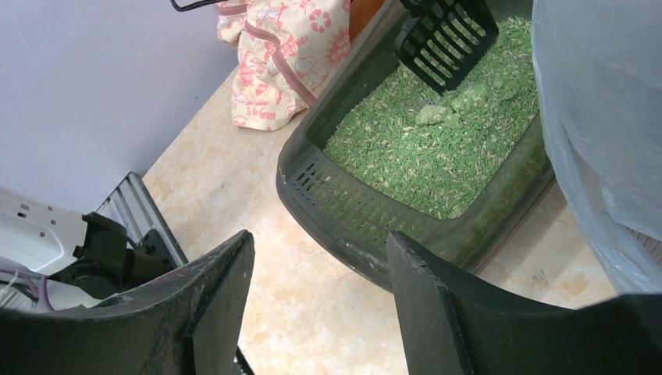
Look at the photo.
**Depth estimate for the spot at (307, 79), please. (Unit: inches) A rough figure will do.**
19 in

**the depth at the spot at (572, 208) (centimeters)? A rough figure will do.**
14 cm

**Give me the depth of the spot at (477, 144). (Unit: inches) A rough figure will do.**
14 in

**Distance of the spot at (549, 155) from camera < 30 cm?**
yes

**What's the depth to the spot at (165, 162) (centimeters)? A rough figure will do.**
66 cm

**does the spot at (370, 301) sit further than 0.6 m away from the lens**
no

